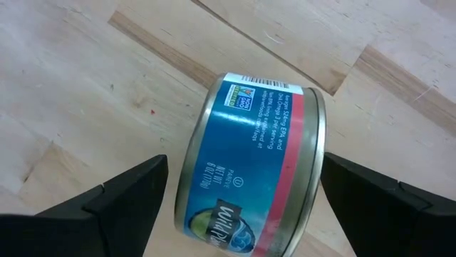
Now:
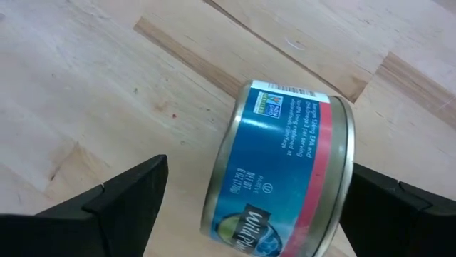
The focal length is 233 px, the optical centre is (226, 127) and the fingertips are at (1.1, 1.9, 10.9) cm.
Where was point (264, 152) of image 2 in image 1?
[235, 145]
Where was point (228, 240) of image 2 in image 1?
[202, 236]
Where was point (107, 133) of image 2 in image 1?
[83, 131]
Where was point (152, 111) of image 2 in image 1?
[129, 107]
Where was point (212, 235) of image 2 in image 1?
[186, 231]
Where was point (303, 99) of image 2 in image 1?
[276, 91]
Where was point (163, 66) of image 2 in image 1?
[140, 61]
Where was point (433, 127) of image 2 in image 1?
[410, 118]
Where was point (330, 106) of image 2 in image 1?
[303, 97]
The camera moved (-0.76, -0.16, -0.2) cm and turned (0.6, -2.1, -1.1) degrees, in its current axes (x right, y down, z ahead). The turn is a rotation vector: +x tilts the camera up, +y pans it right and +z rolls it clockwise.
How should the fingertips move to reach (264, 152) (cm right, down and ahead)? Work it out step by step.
In image 1: (235, 145)
Lens distortion: small
Without the rotation = (235, 145) rotated by (-0.6, 2.1, 1.1) degrees = (243, 148)
Disparity in x = 243 − 264 = -21 px
Pixels from centre = 243 − 226 = 17 px
Depth = (focal length × move right − pixels from centre × move ahead) ÷ disparity = (233 × (-0.76) − 17 × (-0.2)) ÷ (-21) = (-177.08 − (-3.4)) ÷ (-21) = -173.68 ÷ (-21) = 8.3 cm
Right of the camera = (x − centre x) × depth ÷ focal length = (264 − 226) × 8.3 ÷ 233 = 1.4 cm
Down from the camera = (y − centre y) × depth ÷ focal length = (152 − 127) × 8.3 ÷ 233 = 0.9 cm
From the fingertips = (right, down, depth) − fingertips = (1.4, 0.9, 8.3) − (1.1, 1.9, 10.9) = (0.3, -1.0, -2.6) cm
If I closed now, would that point be between the fingertips? no
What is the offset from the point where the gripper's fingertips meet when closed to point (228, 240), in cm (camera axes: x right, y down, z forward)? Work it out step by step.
In image 1: (202, 236)
Lens distortion: small
Without the rotation = (202, 236) rotated by (-0.6, 2.1, 1.1) degrees = (208, 238)
Disparity in x = 208 − 228 = -20 px
Pixels from centre = 208 − 226 = -18 px
Depth = (focal length × move right − pixels from centre × move ahead) ÷ disparity = (233 × (-0.76) − (-18) × (-0.2)) ÷ (-20) = (-177.08 − 3.6) ÷ (-20) = -180.68 ÷ (-20) = 9.0 cm
Right of the camera = (x − centre x) × depth ÷ focal length = (228 − 226) × 9.0 ÷ 233 = 0.1 cm
Down from the camera = (y − centre y) × depth ÷ focal length = (240 − 127) × 9.0 ÷ 233 = 4.4 cm
From the fingertips = (right, down, depth) − fingertips = (0.1, 4.4, 9.0) − (1.1, 1.9, 10.9) = (-1.0, 2.5, -1.9) cm
If I closed now, would that point be between the fingertips? maybe
